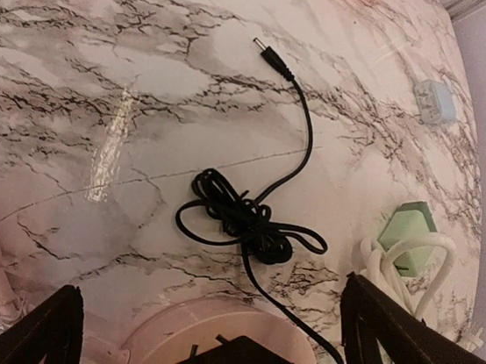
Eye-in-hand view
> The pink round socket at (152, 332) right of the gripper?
no
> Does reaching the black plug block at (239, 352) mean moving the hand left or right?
right
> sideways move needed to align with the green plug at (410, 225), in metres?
0.143 m to the right
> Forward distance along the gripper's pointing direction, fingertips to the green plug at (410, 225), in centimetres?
around 7.2 cm
